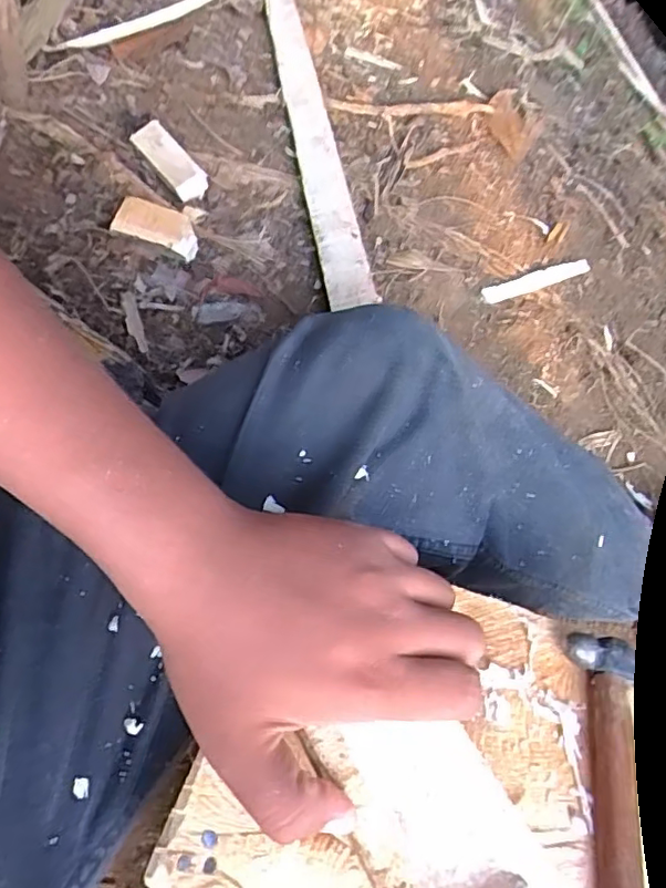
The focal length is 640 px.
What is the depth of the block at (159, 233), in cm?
67.1
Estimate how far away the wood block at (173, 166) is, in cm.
71.6
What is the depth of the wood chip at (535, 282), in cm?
82.2
